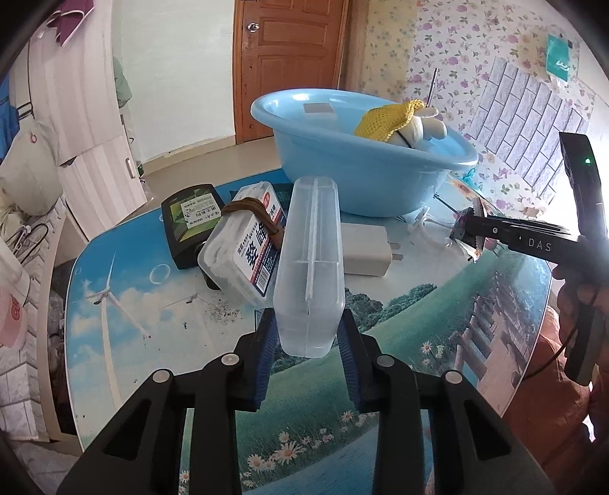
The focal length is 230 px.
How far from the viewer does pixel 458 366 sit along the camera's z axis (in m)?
0.130

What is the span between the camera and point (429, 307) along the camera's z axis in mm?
164

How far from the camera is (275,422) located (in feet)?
0.351

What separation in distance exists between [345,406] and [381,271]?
10.2 cm

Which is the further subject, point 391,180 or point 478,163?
point 478,163

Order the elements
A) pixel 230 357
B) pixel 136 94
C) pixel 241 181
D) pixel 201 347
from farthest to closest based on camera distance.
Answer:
1. pixel 136 94
2. pixel 241 181
3. pixel 201 347
4. pixel 230 357

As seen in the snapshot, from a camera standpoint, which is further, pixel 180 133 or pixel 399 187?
pixel 180 133

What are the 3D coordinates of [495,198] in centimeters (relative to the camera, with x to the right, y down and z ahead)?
(112.0, -33.7, 102.0)

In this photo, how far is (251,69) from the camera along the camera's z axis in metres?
1.130

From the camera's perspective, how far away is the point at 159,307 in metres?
0.148

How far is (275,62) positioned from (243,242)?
1660 mm

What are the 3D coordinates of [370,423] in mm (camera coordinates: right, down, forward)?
(38, 99, 108)

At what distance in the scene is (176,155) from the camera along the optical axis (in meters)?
1.265

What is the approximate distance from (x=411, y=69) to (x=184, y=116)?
4.925 feet

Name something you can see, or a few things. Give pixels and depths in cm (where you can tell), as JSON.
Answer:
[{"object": "long clear plastic box", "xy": [310, 263]}, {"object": "black bottle", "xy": [192, 223], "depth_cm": 17.8}, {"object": "brown band", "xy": [256, 208]}, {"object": "white charger plug", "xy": [365, 249], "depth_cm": 16.6}]

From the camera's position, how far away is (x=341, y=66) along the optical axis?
4.579 feet

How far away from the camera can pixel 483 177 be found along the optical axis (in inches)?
40.76

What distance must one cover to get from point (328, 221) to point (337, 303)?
5.1 centimetres
